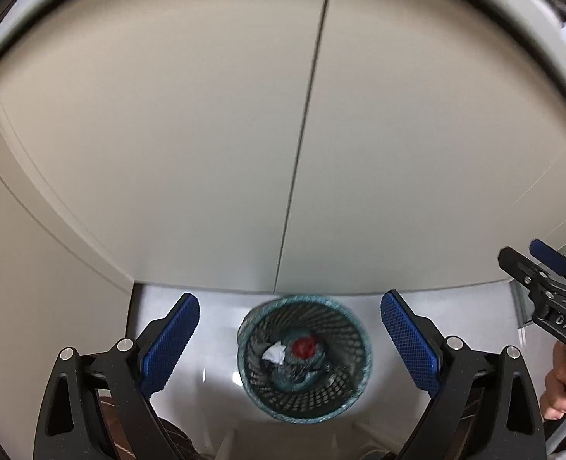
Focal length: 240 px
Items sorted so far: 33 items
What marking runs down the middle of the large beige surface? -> A thin dark vertical seam
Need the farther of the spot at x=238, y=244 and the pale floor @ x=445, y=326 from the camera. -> For the spot at x=238, y=244 versus the pale floor @ x=445, y=326, the deeper object is the pale floor @ x=445, y=326.
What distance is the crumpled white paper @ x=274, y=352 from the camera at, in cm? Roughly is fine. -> From the lens, the crumpled white paper @ x=274, y=352 is about 62 centimetres away.
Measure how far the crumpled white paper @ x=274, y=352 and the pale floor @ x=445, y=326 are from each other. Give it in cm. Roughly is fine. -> Taking depth into account, the crumpled white paper @ x=274, y=352 and the pale floor @ x=445, y=326 are 64 centimetres apart.
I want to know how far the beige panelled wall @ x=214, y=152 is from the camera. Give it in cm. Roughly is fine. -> Measured from the camera, the beige panelled wall @ x=214, y=152 is 22 centimetres away.
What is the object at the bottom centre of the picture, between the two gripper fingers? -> It is a round, dark green basket or bin with a few things inside.
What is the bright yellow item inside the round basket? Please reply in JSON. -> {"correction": "There is no bright yellow item in the basket; the brightly coloured item in it is red."}
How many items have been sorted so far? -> 33 items
